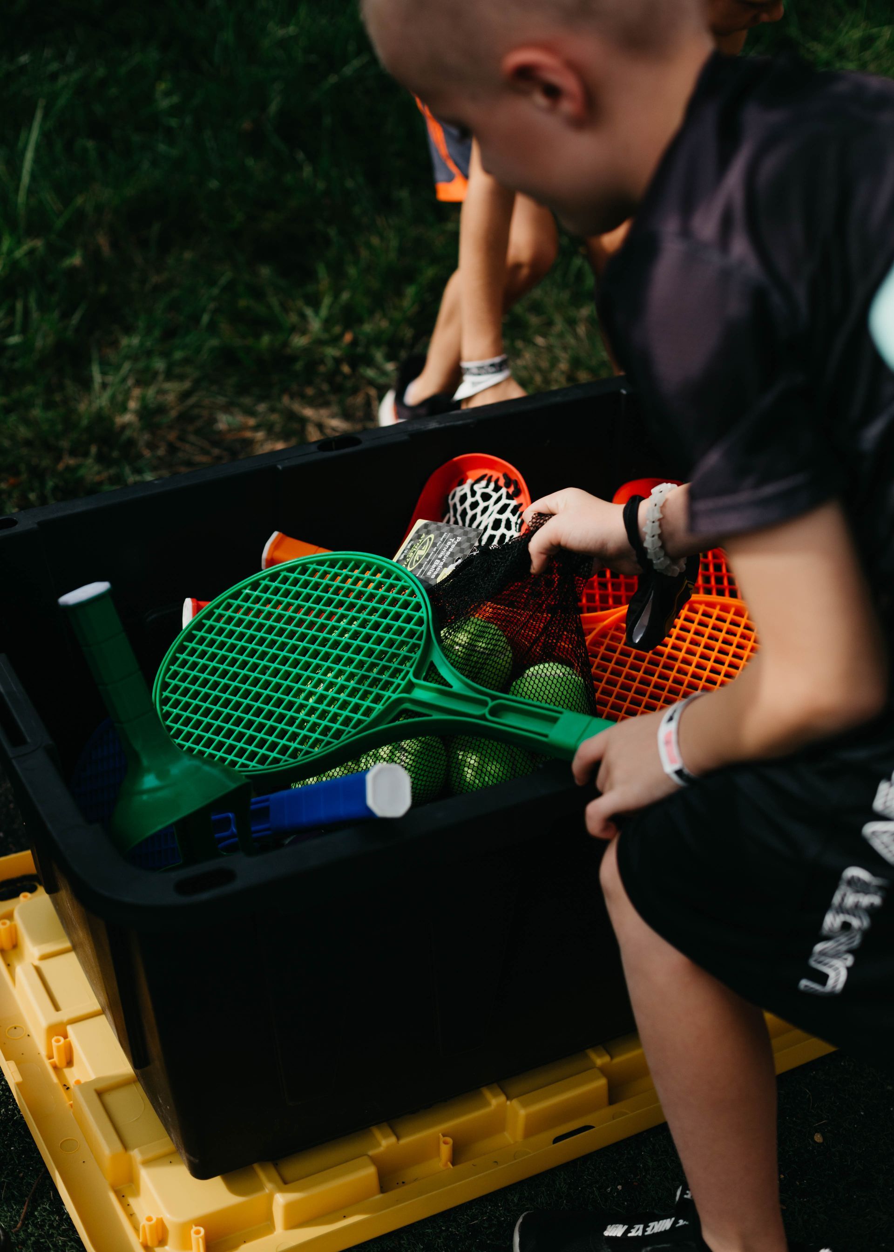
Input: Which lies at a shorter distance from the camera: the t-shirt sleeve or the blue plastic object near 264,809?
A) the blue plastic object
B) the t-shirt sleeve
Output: B
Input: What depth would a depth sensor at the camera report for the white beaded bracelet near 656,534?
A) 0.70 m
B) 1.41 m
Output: B
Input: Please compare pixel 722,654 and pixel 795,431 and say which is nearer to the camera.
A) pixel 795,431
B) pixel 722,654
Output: A
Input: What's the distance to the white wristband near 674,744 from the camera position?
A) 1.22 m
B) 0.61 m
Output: A
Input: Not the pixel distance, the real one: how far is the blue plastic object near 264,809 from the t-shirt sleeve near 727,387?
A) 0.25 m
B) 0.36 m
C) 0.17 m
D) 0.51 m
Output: D
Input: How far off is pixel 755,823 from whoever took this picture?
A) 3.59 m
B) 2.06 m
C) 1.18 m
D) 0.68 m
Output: C
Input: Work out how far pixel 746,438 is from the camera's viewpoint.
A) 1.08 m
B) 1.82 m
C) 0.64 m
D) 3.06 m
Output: A
